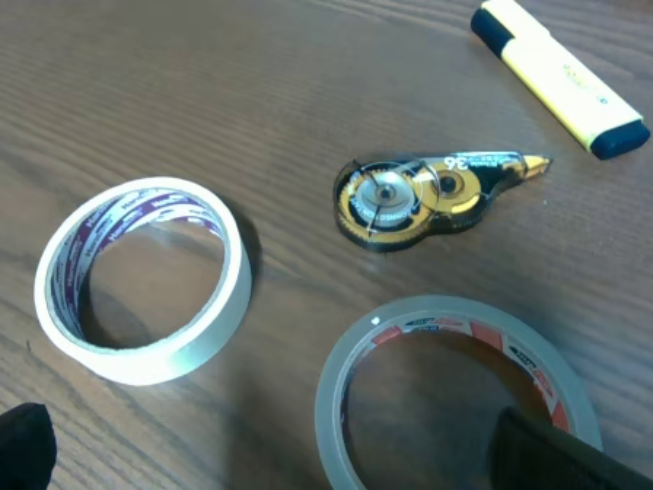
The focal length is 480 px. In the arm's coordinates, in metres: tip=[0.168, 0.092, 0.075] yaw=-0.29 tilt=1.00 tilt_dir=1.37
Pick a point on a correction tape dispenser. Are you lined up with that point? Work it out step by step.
Correction tape dispenser: at (424, 197)
Spot straight below the gripper: (297, 481)
Error right in the image ~ 0.060 m
Error up in the image ~ 0.113 m
Image right, in the arm's axes = (cos(yaw), sin(yaw)) = (cos(-0.29), sin(-0.29)) = (0.958, -0.286)
Image up, in the arm's axes = (-sin(yaw), cos(yaw)) = (0.286, 0.958)
Move = error right * image right + error up * image up = 0.060 * (0.958, -0.286) + 0.113 * (0.286, 0.958) = (0.090, 0.091) m
Goal = tip + move = (0.168, 0.092) + (0.090, 0.091) = (0.258, 0.183) m
Length of the move = sqrt(0.090**2 + 0.091**2) = 0.128 m
Lined up (within 0.02 m)? 0.128 >= 0.02, so no
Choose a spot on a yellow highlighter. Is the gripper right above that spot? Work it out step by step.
Yellow highlighter: at (556, 76)
Spot straight below the gripper: (297, 481)
Error right in the image ~ 0.134 m
Error up in the image ~ 0.180 m
Image right, in the arm's axes = (cos(yaw), sin(yaw)) = (cos(-0.29), sin(-0.29)) = (0.958, -0.286)
Image up, in the arm's axes = (-sin(yaw), cos(yaw)) = (0.286, 0.958)
Move = error right * image right + error up * image up = 0.134 * (0.958, -0.286) + 0.180 * (0.286, 0.958) = (0.180, 0.134) m
Goal = tip + move = (0.168, 0.092) + (0.180, 0.134) = (0.348, 0.226) m
Length of the move = sqrt(0.180**2 + 0.134**2) = 0.224 m
Lined up (within 0.02 m)? 0.224 >= 0.02, so no
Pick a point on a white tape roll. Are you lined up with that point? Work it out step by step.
White tape roll: at (145, 282)
Spot straight below the gripper: (297, 481)
Error right in the image ~ -0.069 m
Error up in the image ~ 0.086 m
Image right, in the arm's axes = (cos(yaw), sin(yaw)) = (cos(-0.29), sin(-0.29)) = (0.958, -0.286)
Image up, in the arm's axes = (-sin(yaw), cos(yaw)) = (0.286, 0.958)
Move = error right * image right + error up * image up = -0.069 * (0.958, -0.286) + 0.086 * (0.286, 0.958) = (-0.042, 0.102) m
Goal = tip + move = (0.168, 0.092) + (-0.042, 0.102) = (0.126, 0.194) m
Length of the move = sqrt((-0.042)**2 + 0.102**2) = 0.110 m
Lined up (within 0.02 m)? 0.110 >= 0.02, so no
